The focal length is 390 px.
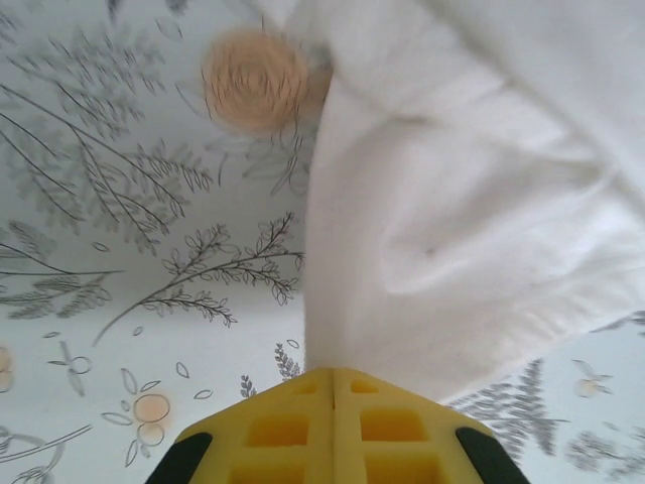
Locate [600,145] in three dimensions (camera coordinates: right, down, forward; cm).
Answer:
(9.8, -3.5, 13.9)

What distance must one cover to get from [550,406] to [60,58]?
0.237m

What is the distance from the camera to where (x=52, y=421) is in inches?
5.62

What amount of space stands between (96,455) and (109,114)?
12.6cm

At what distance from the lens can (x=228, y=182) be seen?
14.8cm

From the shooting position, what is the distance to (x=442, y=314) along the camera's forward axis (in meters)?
0.148

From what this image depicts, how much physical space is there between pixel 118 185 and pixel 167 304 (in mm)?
47

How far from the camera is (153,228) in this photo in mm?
145

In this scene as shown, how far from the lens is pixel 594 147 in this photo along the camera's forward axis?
0.140 meters

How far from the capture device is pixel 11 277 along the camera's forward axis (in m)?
0.139

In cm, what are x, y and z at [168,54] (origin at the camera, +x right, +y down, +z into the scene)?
(-5.8, -6.9, 14.4)

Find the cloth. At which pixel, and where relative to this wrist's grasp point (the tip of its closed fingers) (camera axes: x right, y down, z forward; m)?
(443, 232), offset (0.042, -0.038, 0.051)

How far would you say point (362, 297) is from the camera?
13.6 centimetres

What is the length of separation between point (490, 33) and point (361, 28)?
0.138 ft

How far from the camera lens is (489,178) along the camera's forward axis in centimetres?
14.4
